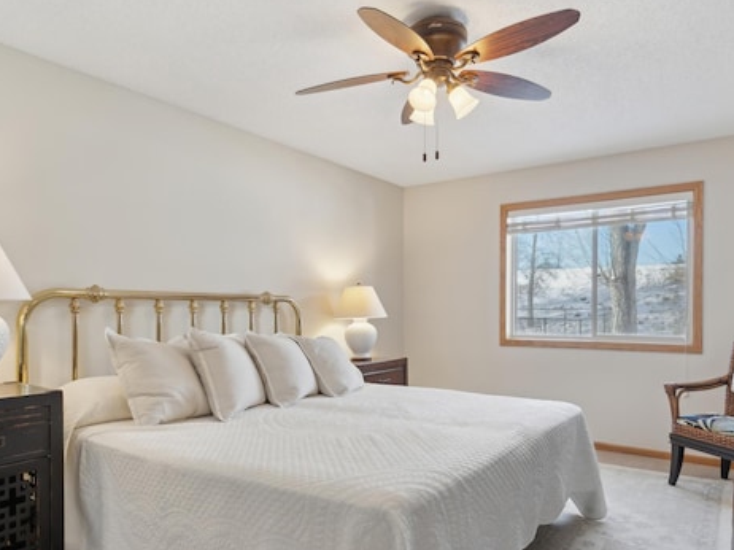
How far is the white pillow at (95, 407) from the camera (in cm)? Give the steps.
Edges: (63, 432), (129, 410)
Real size ≈ 31.6 cm
Size in the image = sqrt((129 - 63)^2 + (432 - 410)^2) = 70 px
Focal length ≈ 540 px
Depth = focal length * real size / size in the image = 540 * 31.6 / 70 = 243.8 cm
